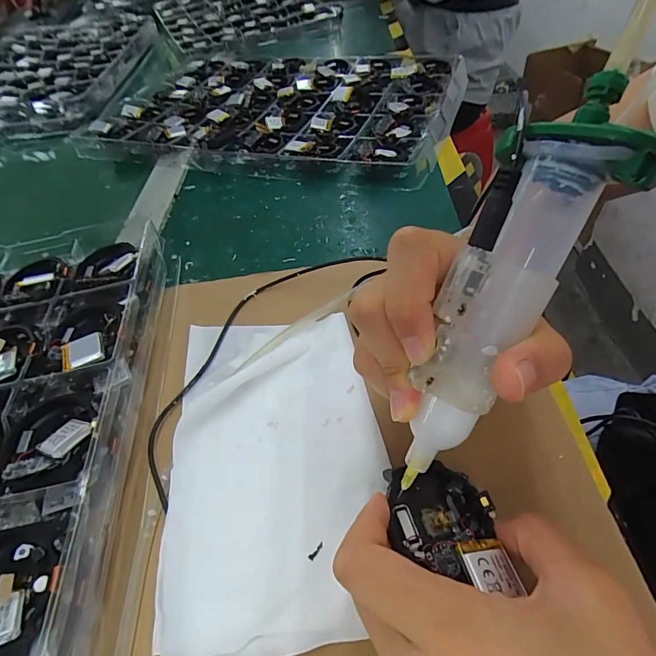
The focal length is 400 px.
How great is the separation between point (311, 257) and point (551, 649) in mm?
283

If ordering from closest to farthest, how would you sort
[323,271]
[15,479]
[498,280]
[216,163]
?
[498,280] → [15,479] → [323,271] → [216,163]

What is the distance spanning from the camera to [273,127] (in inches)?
18.70

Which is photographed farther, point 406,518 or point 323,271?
point 323,271

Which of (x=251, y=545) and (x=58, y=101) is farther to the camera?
(x=58, y=101)

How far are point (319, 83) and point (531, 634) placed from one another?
2.007 feet

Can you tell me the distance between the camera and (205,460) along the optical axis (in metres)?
0.22

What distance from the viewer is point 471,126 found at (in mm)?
1111

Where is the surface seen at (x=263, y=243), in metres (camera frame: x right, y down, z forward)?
(-0.058, -0.076, 0.359)

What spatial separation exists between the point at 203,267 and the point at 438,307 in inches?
10.18

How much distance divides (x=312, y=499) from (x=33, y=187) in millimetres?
762

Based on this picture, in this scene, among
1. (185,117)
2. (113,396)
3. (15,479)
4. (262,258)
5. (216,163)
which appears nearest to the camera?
(15,479)

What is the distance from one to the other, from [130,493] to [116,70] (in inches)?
29.36

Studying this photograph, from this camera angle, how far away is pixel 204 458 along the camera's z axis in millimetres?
223

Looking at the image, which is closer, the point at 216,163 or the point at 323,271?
the point at 323,271

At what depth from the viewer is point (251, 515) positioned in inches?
8.13

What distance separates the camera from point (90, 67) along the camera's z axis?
67.4 centimetres

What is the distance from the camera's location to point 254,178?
0.43m

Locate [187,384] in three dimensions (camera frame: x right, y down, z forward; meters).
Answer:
(-0.092, 0.037, 0.262)

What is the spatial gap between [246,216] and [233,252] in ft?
0.18

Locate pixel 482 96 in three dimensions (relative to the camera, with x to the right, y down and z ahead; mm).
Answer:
(389, -582, 1004)

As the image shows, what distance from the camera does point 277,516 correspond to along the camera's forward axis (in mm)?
204

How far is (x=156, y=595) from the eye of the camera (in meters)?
0.19
